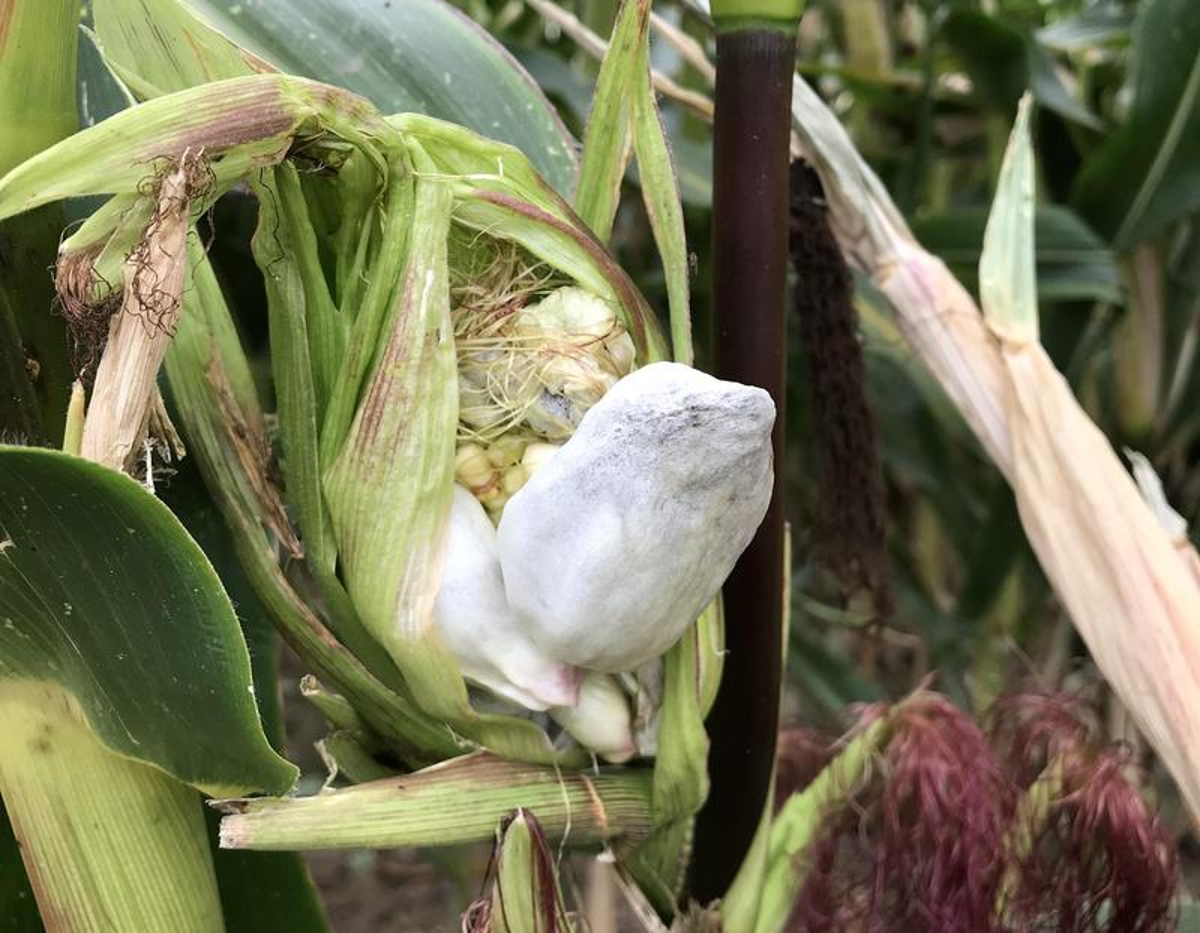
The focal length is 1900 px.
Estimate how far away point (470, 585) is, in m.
0.503
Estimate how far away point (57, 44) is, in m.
0.492
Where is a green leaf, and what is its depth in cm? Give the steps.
Position in the image: (663, 206)
Endpoints: (642, 44), (687, 362)
Span in pixels = sqrt((687 - 642)^2 + (362 - 44)^2) = 321 px
Real span: about 8.9 cm
Depth = focal length * real span / span in pixels = 1900 * 8.9 / 321 = 52.7 cm
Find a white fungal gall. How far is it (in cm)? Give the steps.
Position in the image: (636, 516)
Endpoints: (540, 648), (735, 384)
Span in pixels = sqrt((735 - 540)^2 + (648 - 384)^2) = 328 px
Real span: about 8.2 cm
Depth = focal length * real span / span in pixels = 1900 * 8.2 / 328 = 47.5 cm
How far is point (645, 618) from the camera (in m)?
0.489
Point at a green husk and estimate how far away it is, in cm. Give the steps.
Position in the image: (446, 807)
Endpoints: (221, 822), (647, 795)
Span in pixels = sqrt((647 - 221)^2 + (822 - 795)^2) = 427 px
Real span: about 11.4 cm
Depth = focal length * real span / span in pixels = 1900 * 11.4 / 427 = 50.7 cm
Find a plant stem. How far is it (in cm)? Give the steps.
Position in the image: (752, 365)
Endpoints: (722, 893), (752, 5)
Span in pixels = sqrt((752 - 722)^2 + (893 - 5)^2) = 889 px
Real span: about 26.2 cm
Depth = focal length * real span / span in pixels = 1900 * 26.2 / 889 = 56.0 cm
